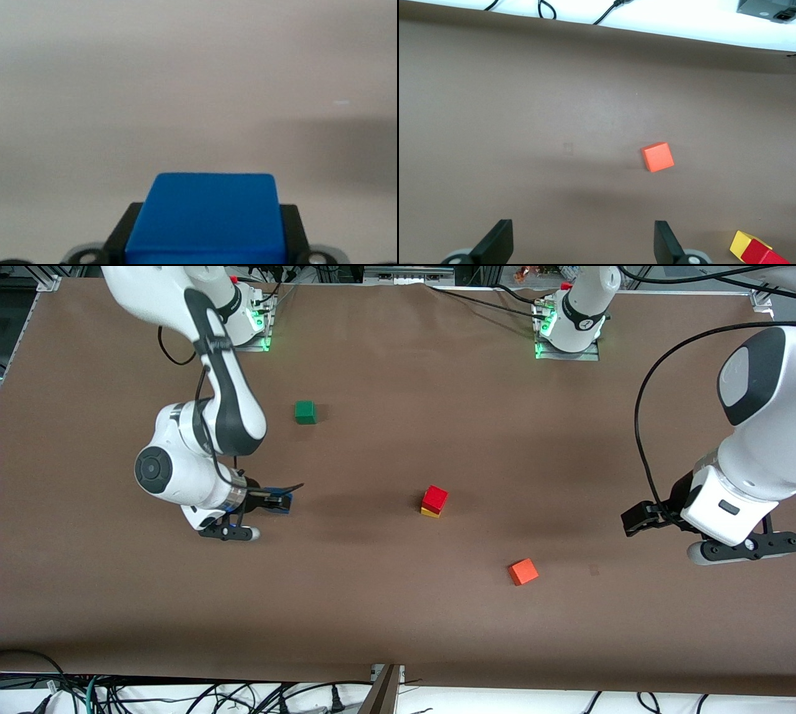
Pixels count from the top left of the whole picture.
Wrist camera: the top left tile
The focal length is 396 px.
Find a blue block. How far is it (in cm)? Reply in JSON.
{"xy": [207, 240], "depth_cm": 12.8}
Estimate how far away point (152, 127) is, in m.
0.319
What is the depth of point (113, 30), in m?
0.302
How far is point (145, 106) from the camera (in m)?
0.315
